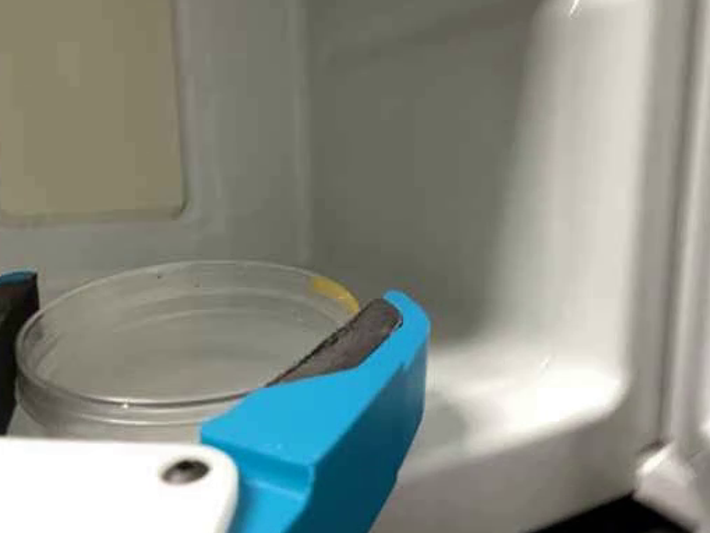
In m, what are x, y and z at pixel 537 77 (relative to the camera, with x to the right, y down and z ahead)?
(0.063, -0.066, 0.215)

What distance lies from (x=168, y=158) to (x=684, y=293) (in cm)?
30.1

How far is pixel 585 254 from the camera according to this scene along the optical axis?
0.670 ft

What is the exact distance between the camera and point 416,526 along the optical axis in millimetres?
176

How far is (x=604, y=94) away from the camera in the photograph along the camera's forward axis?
0.188 meters

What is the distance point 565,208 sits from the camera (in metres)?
0.210

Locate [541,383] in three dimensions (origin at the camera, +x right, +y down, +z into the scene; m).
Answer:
(0.062, 0.039, 0.208)

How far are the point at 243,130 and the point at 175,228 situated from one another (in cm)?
7.5

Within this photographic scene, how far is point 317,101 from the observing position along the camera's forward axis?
0.401 meters

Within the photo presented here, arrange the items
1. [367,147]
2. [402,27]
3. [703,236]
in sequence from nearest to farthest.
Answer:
[703,236] < [402,27] < [367,147]

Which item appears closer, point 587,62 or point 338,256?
point 587,62

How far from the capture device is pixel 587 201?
0.200 m

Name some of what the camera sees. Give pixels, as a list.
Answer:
- petri dish (142, 363)

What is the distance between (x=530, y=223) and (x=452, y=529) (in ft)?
0.358

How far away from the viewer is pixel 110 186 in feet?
1.234

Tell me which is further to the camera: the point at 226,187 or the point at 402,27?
the point at 226,187

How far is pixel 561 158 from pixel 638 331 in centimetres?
6.2

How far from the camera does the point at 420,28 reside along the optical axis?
284 mm
